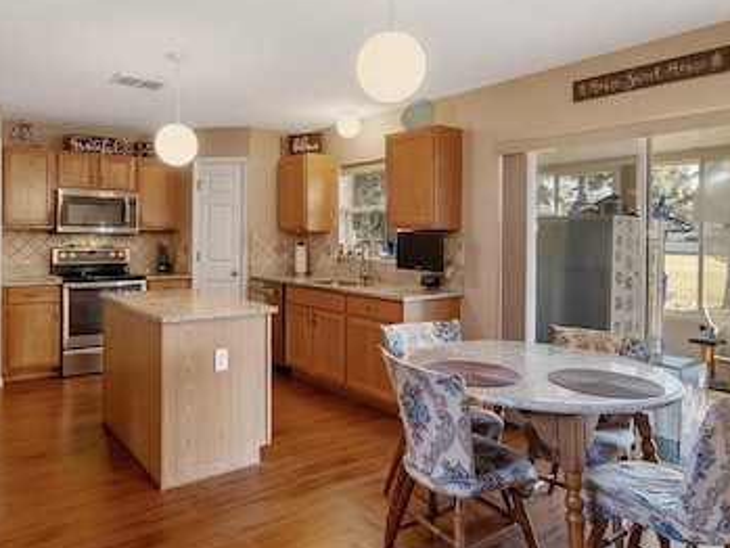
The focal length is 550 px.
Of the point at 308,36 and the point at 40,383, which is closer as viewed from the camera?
the point at 308,36

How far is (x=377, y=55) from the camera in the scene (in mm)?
1990

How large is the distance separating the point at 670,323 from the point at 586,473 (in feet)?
10.9

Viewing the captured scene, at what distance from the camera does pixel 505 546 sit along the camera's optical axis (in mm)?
2558

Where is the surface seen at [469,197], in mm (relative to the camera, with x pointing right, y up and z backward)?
(806, 627, -4452)

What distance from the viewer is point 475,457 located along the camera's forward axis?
7.55 feet

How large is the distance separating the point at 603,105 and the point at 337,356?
108 inches

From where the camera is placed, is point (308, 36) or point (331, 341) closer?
point (308, 36)

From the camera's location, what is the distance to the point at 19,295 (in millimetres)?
4820

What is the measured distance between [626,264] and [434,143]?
1.60 meters

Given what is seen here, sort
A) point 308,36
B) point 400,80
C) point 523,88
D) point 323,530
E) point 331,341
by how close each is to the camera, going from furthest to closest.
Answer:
1. point 331,341
2. point 523,88
3. point 308,36
4. point 323,530
5. point 400,80

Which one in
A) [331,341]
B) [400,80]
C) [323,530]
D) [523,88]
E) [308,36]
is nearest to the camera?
[400,80]

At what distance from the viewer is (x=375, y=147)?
5.25 metres

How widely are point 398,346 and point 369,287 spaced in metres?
1.94

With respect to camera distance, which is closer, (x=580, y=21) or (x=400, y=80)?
(x=400, y=80)

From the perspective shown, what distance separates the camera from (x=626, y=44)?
3.40 meters

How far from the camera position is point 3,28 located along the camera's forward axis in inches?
112

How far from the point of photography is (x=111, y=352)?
11.9 ft

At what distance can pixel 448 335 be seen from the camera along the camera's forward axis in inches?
127

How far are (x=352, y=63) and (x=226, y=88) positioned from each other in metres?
1.16

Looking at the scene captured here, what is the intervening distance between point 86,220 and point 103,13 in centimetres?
318

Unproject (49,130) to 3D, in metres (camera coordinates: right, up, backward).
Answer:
(-3.37, 1.53, -5.43)

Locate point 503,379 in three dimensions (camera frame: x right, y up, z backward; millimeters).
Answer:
(536, -412, -2309)
